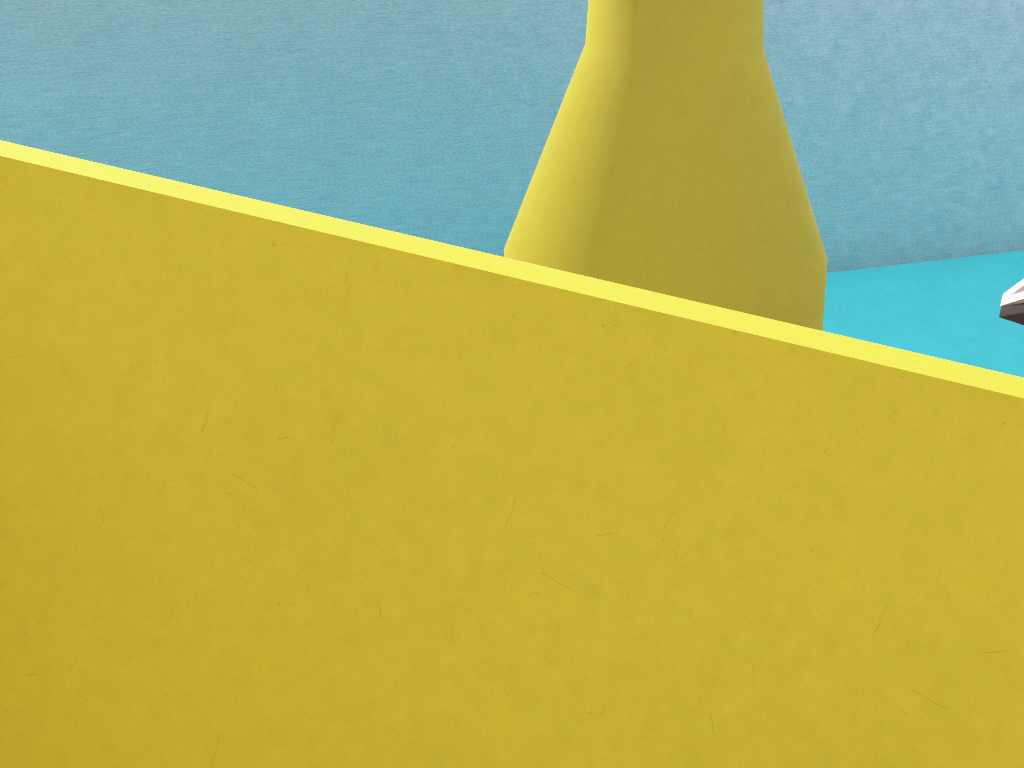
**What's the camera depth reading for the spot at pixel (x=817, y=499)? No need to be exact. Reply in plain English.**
Maybe 0.31 metres.

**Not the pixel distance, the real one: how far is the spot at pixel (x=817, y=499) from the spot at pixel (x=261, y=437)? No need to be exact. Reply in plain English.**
Estimated: 0.10 metres.

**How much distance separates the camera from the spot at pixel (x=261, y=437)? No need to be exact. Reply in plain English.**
Roughly 0.36 metres from the viewpoint.

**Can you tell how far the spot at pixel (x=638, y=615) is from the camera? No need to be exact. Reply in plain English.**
I'd estimate 0.33 metres.

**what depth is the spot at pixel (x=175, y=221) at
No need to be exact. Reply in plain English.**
0.36 metres, roughly.

